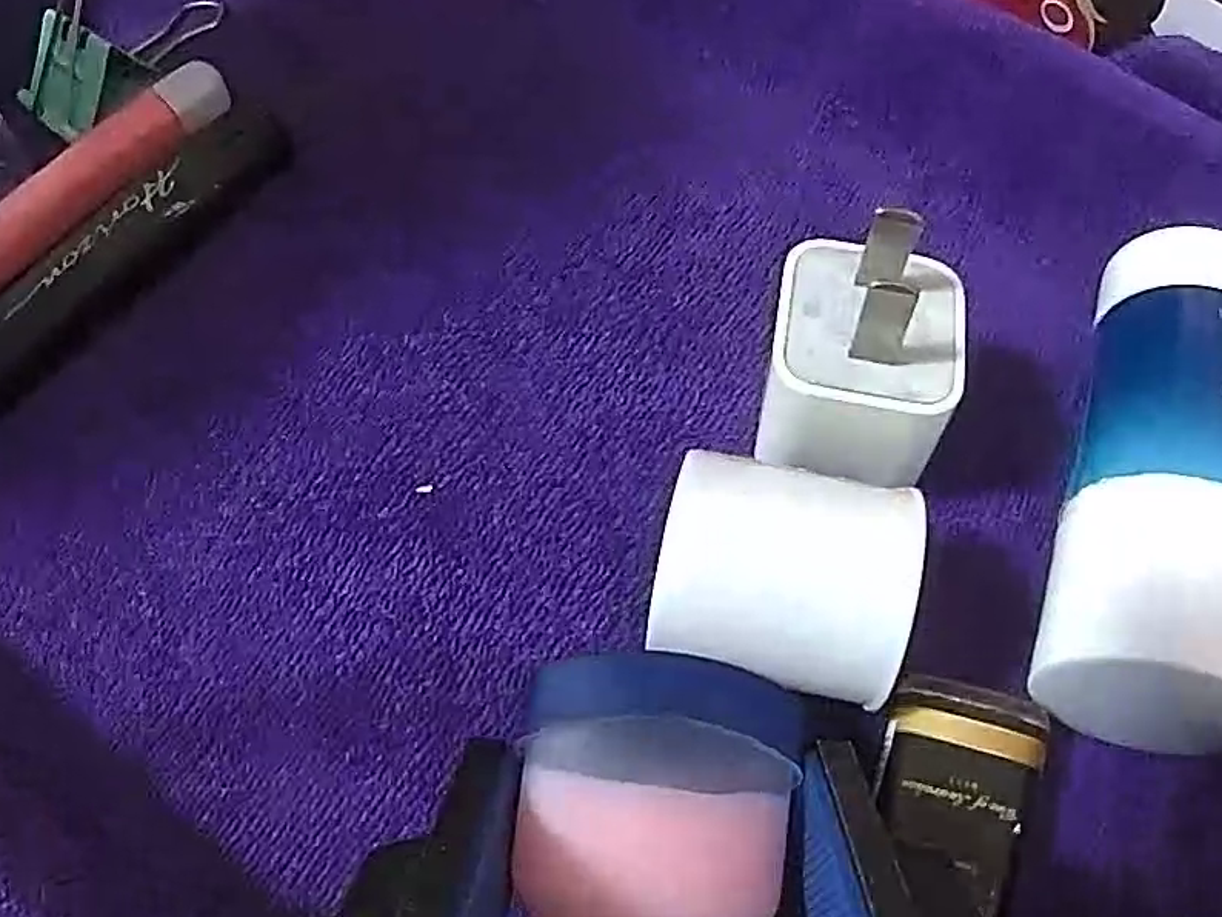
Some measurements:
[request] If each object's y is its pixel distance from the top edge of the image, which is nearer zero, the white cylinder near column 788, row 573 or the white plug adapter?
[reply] the white plug adapter
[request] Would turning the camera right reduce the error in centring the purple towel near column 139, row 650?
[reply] no
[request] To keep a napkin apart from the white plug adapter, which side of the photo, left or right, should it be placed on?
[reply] left
